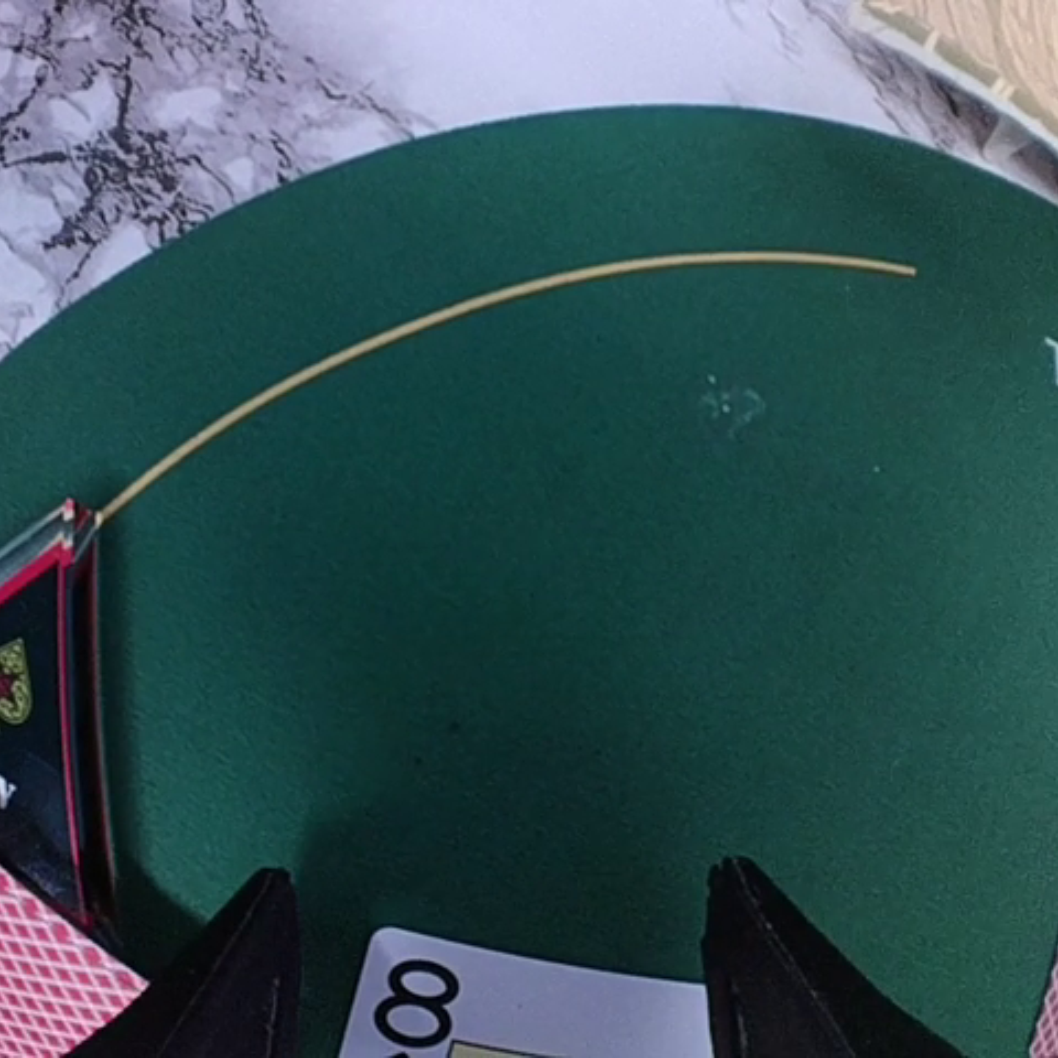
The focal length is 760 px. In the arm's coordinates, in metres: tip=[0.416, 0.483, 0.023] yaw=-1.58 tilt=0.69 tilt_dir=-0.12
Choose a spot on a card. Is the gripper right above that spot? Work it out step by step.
Card: pixel (435, 997)
Going straight down, the gripper lands at: (501, 897)
Offset right in the picture ≈ -0.010 m
Offset up in the picture ≈ -0.015 m
Picture right, in the arm's axes = (cos(yaw), sin(yaw)) = (cos(-1.58), sin(-1.58)) = (-0.009, -1.000)
Picture up, in the arm's axes = (-sin(yaw), cos(yaw)) = (1.000, -0.009)
Move = offset right × picture right + offset up × picture up = -0.010 × (-0.009, -1.000) + (-0.015) × (1.000, -0.009) = (-0.015, 0.010) m
New position = tip + move = (0.416, 0.483) + (-0.015, 0.010) = (0.401, 0.493) m
Length of the move = √((-0.015)² + 0.010²) = 0.018 m
Lined up (within 0.02 m)? 0.018 < 0.02, so yes
